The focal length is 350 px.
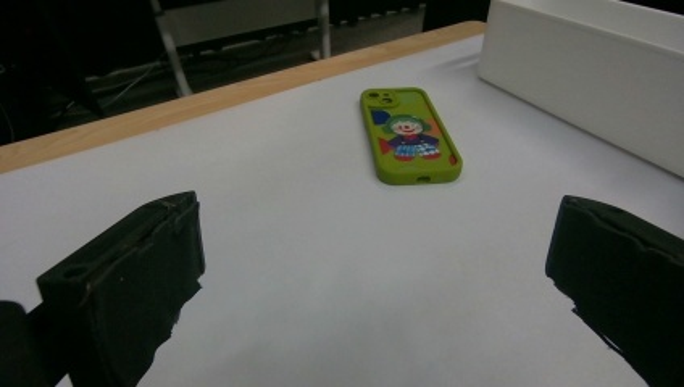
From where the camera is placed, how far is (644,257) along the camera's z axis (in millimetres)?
56

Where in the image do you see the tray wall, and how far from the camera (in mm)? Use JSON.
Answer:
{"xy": [589, 73], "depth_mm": 325}

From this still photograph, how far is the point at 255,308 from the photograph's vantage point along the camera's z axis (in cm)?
22.0

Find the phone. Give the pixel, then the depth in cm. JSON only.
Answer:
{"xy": [412, 134], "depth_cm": 33.8}

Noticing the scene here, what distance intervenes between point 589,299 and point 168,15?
1.75 m

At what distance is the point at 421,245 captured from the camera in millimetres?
255

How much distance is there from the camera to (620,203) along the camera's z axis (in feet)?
0.93

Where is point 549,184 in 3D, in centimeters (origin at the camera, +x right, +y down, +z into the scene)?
(17.8, -0.8, 30.0)

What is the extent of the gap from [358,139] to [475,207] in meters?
0.13

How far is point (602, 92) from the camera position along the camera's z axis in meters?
0.32

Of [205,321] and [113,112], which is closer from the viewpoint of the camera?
[205,321]

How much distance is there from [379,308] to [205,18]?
5.471 feet

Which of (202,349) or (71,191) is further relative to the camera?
(71,191)

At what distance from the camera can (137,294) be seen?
6.6 centimetres

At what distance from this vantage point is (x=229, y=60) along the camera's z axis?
2008mm

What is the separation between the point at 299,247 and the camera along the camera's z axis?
0.837 feet

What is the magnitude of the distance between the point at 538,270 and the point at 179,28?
5.533ft

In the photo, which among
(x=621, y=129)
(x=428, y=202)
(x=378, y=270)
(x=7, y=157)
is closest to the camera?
(x=378, y=270)

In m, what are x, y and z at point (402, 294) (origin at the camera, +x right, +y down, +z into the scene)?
(0.039, 0.065, 0.227)
